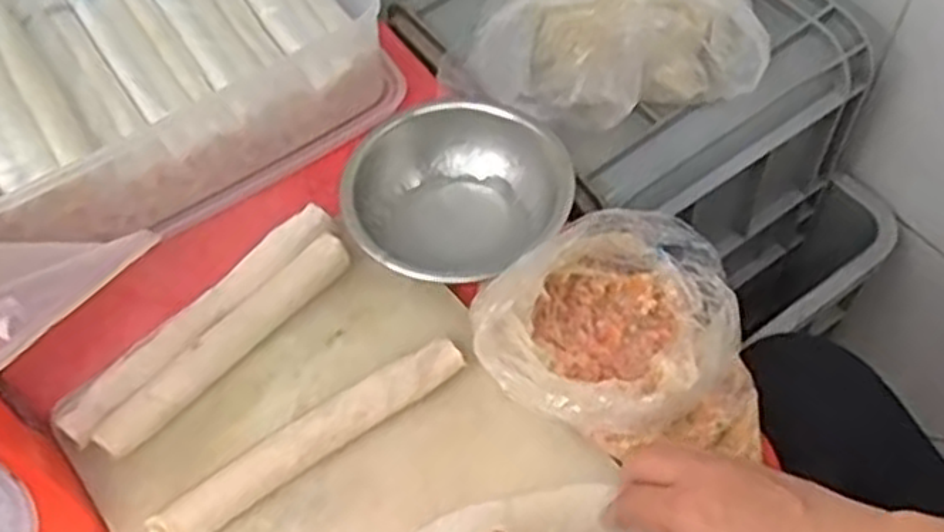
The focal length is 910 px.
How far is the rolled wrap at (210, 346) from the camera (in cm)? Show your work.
Opposite edges: (103, 449), (341, 243)
True size: about 20.8 cm
Apparent size = sqrt((341 - 103)^2 + (449 - 243)^2) = 315 px
Depth = focal length * true size / apparent size = 910 * 20.8 / 315 = 60.1 cm
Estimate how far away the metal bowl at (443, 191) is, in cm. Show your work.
Opposite edges: (339, 191), (575, 191)
True size: about 16.4 cm
Apparent size = 575 - 339 = 236 px
Depth = focal length * true size / apparent size = 910 * 16.4 / 236 = 63.2 cm
